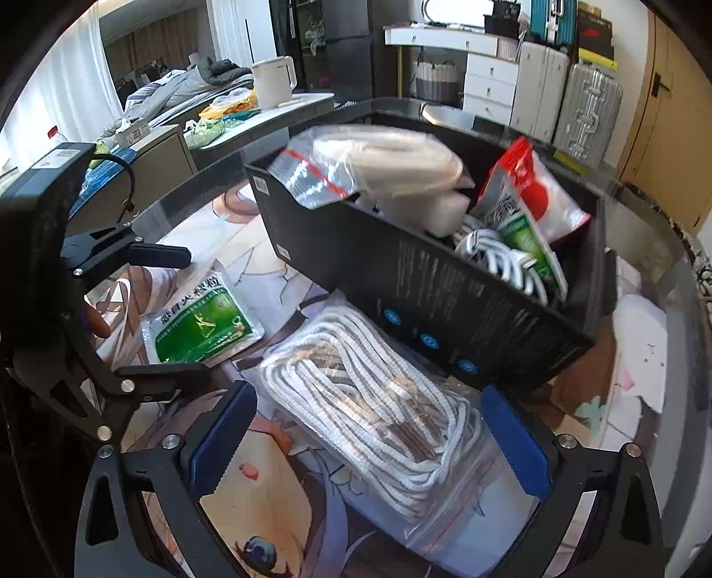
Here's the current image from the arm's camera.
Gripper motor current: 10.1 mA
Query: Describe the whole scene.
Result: A round glass-edged table with a cartoon-style print holds an open black box of packaged items, a bagged white cord and a green and white packet. Black gripper jaws with blue pads are in the foreground, with another black gripper at the left. Behind the table are suitcases, white drawers, a white jug and a wooden door.
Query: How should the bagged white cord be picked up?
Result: Close the jaws gently around the middle of the bundle so the cord is held along with the plastic bag.
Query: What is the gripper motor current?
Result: 10.1 mA
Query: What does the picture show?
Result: A gripper with blue pads reaches toward a bag of white cord on a table, beside an open black box of packaged items.
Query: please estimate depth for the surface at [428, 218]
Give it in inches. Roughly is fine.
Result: About 6 inches.
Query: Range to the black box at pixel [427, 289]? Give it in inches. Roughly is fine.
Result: About 4 inches.
